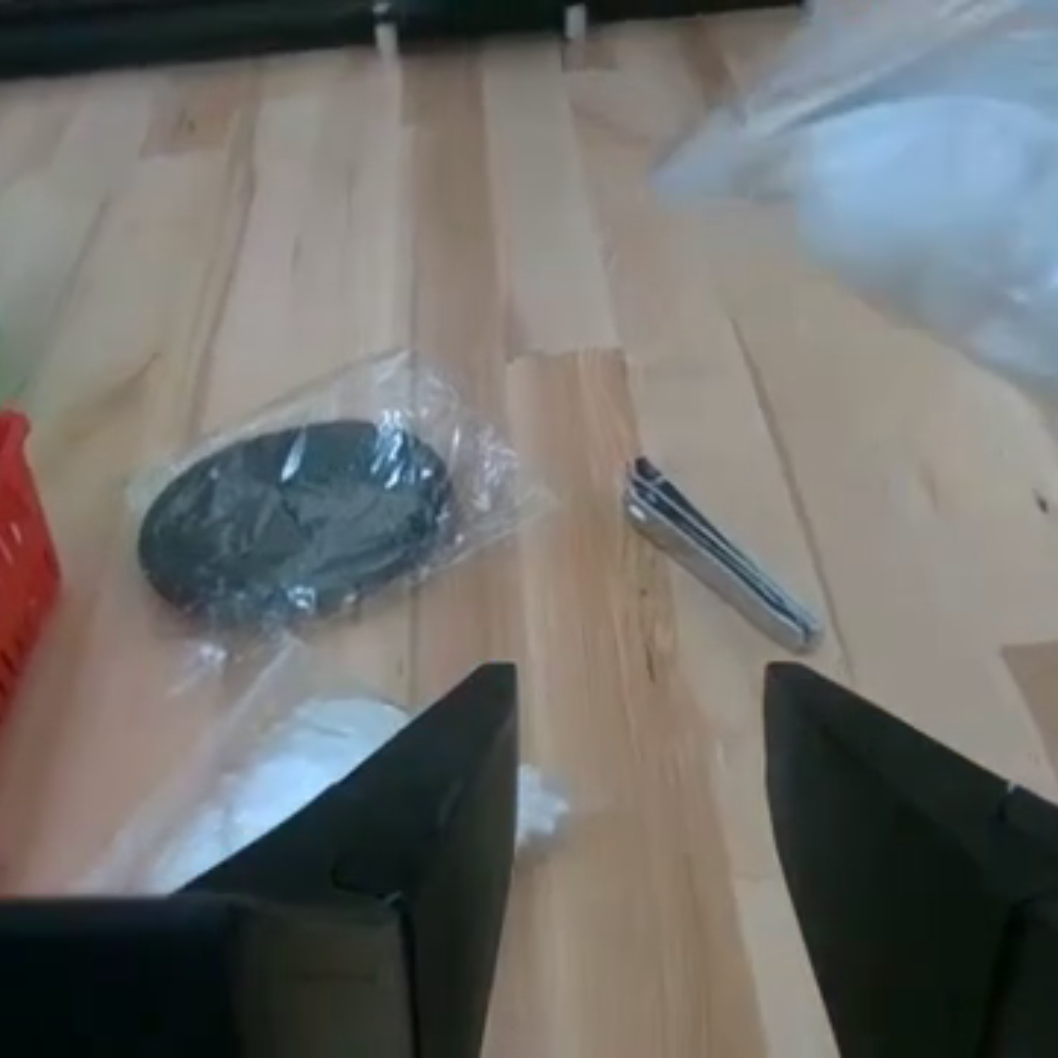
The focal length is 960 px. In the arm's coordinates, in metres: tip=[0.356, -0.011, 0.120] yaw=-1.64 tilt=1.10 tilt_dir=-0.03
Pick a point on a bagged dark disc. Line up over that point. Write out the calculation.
Bagged dark disc: at (304, 515)
Spot straight below the gripper: (659, 1035)
Offset right in the picture ≈ -0.102 m
Offset up in the picture ≈ 0.146 m
Picture right, in the arm's axes = (cos(yaw), sin(yaw)) = (cos(-1.64), sin(-1.64)) = (-0.069, -0.998)
Picture up, in the arm's axes = (-sin(yaw), cos(yaw)) = (0.998, -0.069)
Move = offset right × picture right + offset up × picture up = -0.102 × (-0.069, -0.998) + 0.146 × (0.998, -0.069) = (0.153, 0.092) m
Goal = tip + move = (0.356, -0.011) + (0.153, 0.092) = (0.509, 0.081) m
Length of the move = √(0.153² + 0.092²) = 0.179 m
Lined up before moving (within 0.02 m)? 0.179 ≥ 0.02, so no
